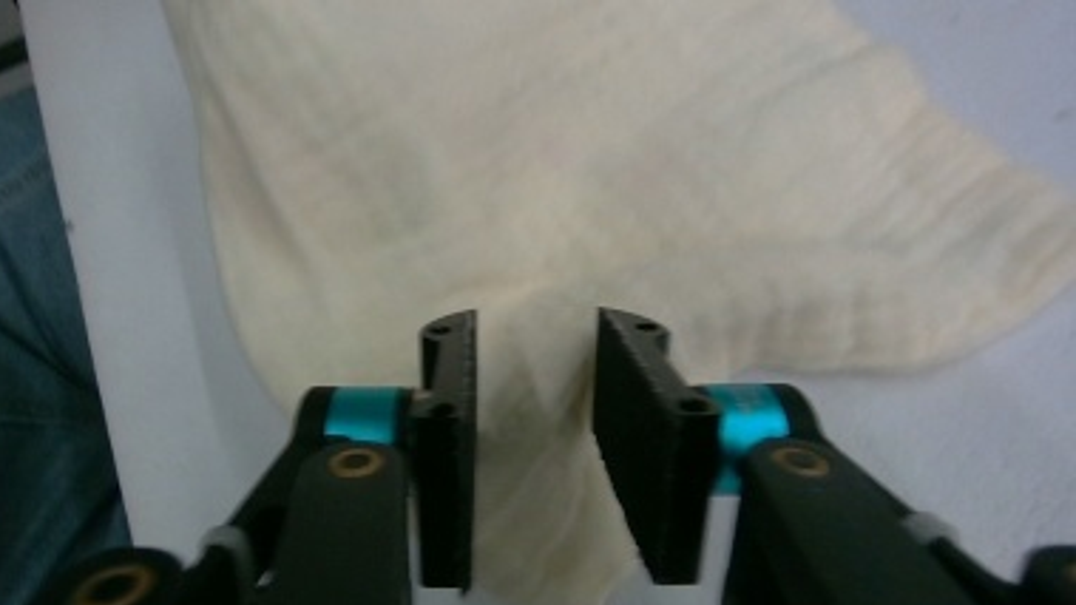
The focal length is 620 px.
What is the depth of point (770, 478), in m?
0.064
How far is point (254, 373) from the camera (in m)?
0.147
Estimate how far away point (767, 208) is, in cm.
13.2
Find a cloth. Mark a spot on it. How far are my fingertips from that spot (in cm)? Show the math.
Where the fingertips would meet: pixel (522, 376), depth ~ 11.2 cm
Cloth: pixel (668, 171), depth ~ 12.8 cm
Forward = object depth - fingertip depth = 12.8 - 11.2 = 1.6 cm
Right of the fingertips ~ 3.2 cm
Down from the fingertips ~ -4.2 cm
Straight-line distance = sqrt(forward**2 + right**2 + down**2) = sqrt(1.6**2 + 3.2**2 + (-4.2)**2) = 5.5 cm
